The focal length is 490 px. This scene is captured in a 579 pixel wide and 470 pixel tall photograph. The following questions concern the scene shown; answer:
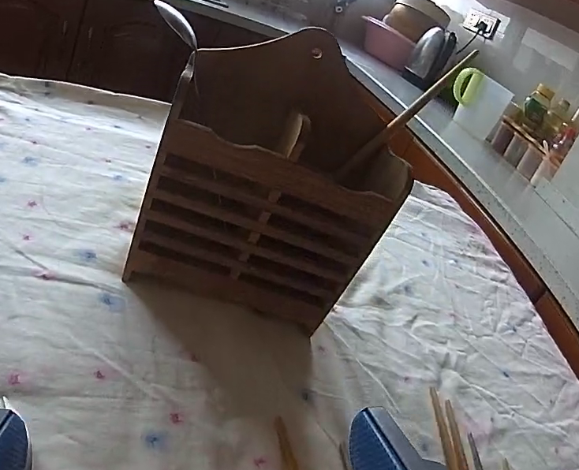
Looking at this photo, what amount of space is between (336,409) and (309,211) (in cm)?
12.4

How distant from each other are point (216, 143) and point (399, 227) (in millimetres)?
370

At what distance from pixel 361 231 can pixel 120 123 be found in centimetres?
30.8

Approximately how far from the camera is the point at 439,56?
4.701 ft

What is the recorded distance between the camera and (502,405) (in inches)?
15.20

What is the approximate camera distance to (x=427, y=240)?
594 millimetres

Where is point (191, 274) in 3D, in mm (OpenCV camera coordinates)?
(-62, 25, 305)

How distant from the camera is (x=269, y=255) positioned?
30.2 cm

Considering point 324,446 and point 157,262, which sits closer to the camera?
point 324,446

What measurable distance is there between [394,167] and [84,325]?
21.1cm

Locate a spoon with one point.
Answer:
(174, 23)

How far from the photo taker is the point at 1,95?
0.433m

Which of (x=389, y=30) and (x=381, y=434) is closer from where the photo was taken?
(x=381, y=434)

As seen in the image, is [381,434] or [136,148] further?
[136,148]

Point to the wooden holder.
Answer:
[271,216]

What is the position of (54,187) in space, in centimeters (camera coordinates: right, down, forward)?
(-18.0, -4.0, 34.6)

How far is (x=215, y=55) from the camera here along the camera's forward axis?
29.0 cm

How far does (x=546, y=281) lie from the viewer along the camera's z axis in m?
0.625

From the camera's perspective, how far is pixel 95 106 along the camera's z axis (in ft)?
1.614
